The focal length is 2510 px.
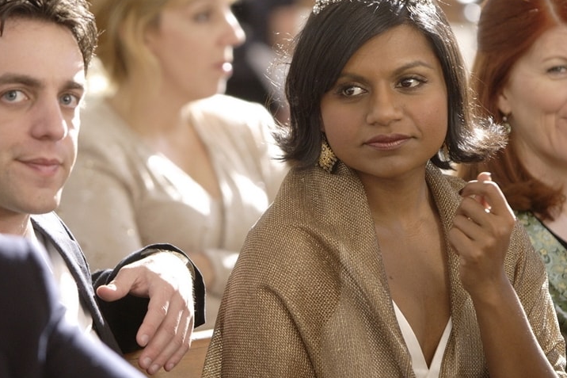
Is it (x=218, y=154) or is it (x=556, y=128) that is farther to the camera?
(x=218, y=154)

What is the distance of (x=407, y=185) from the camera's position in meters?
4.50

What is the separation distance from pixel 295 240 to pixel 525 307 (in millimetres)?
510

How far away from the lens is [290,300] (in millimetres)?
4127

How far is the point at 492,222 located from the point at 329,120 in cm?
44

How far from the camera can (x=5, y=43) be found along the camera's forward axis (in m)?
4.19

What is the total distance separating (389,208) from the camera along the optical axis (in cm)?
451

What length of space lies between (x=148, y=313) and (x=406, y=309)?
0.50m

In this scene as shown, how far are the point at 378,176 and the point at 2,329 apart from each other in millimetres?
1660

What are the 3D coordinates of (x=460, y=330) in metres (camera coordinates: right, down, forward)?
(0.31, 0.25, 4.35)

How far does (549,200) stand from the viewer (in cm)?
535

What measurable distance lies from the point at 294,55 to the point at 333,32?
6.4 inches

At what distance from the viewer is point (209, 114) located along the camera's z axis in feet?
23.6

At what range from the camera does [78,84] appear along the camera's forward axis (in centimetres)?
433

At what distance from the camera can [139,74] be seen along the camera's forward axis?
22.5ft

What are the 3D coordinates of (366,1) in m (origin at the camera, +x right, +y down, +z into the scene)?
(0.14, -0.33, 4.38)

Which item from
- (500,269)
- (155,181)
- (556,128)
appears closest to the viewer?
(500,269)

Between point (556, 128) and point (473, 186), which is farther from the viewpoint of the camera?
point (556, 128)

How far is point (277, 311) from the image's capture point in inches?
162

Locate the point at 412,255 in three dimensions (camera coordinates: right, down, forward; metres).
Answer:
(0.23, 0.12, 4.48)

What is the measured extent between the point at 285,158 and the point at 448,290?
1.23 feet

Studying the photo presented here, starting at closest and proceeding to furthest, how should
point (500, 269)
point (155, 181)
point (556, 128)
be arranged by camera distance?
point (500, 269) → point (556, 128) → point (155, 181)

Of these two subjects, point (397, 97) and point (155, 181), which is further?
point (155, 181)
